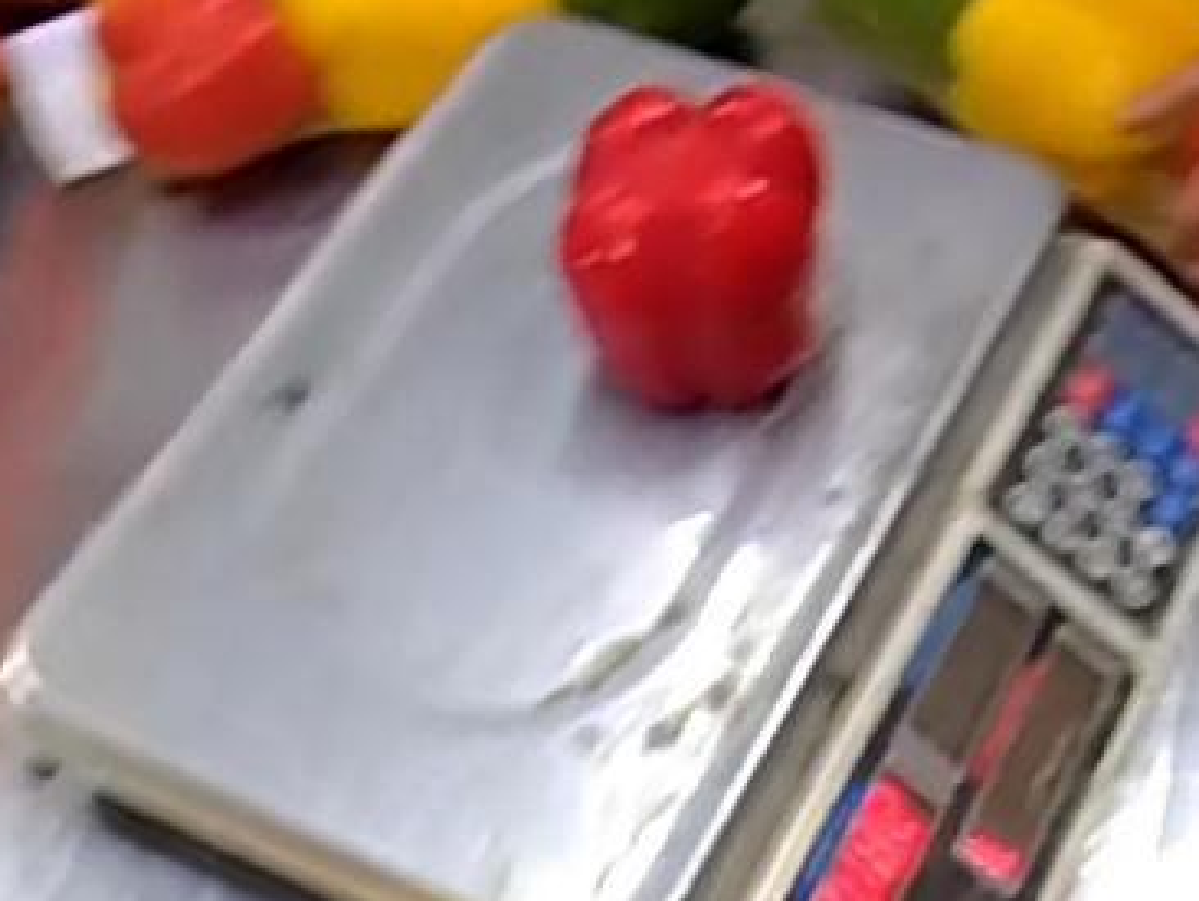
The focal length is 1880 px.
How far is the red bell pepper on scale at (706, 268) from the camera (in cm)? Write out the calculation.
Edges: (687, 93), (687, 413)
Physical span ≈ 10.0 cm
Span in pixels = 413 - 93 = 320 px
Distance = focal length × physical span / span in pixels = 1880 × 10.0 / 320 = 58.8 cm
